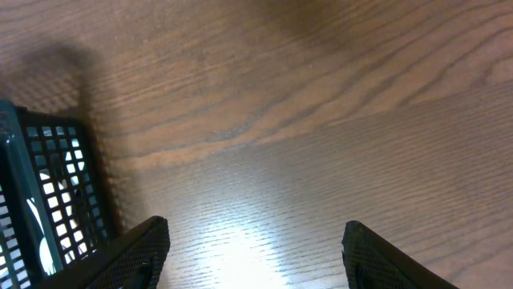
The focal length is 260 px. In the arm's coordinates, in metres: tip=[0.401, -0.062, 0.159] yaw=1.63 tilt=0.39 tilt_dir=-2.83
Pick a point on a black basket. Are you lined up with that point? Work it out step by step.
Black basket: pixel (50, 181)
Going straight down, the gripper lands at: (272, 169)
Offset right in the image: about -0.184 m
Offset up in the image: about -0.003 m
Image right, in the arm's axes = (cos(yaw), sin(yaw)) = (cos(1.63), sin(1.63)) = (-0.059, 0.998)
Image up, in the arm's axes = (-sin(yaw), cos(yaw)) = (-0.998, -0.059)
Move = offset right * image right + offset up * image up = -0.184 * (-0.059, 0.998) + (-0.003) * (-0.998, -0.059) = (0.014, -0.183) m
Target = tip + move = (0.401, -0.062) + (0.014, -0.183) = (0.415, -0.245) m
Distance to move = sqrt(0.014^2 + (-0.183)^2) = 0.184 m
Lined up (within 0.02 m)? 0.184 >= 0.02, so no
